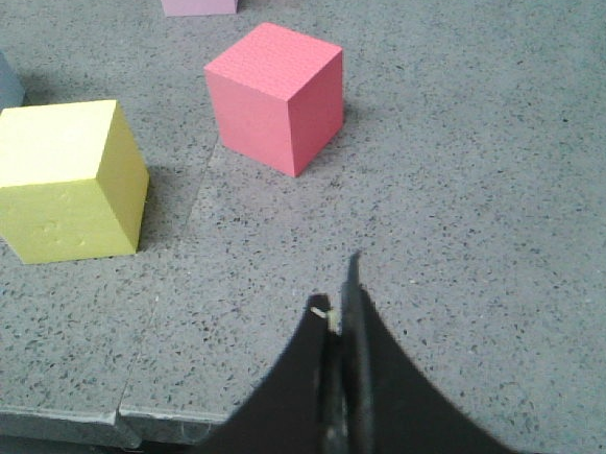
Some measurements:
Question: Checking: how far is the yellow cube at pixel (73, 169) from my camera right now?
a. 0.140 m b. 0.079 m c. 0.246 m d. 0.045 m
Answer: c

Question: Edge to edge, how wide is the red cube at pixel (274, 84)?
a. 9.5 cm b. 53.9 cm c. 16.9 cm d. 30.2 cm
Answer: a

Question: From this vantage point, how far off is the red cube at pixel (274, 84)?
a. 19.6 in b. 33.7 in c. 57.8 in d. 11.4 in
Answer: d

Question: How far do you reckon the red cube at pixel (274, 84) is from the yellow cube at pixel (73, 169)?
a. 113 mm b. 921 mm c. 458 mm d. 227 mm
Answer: a

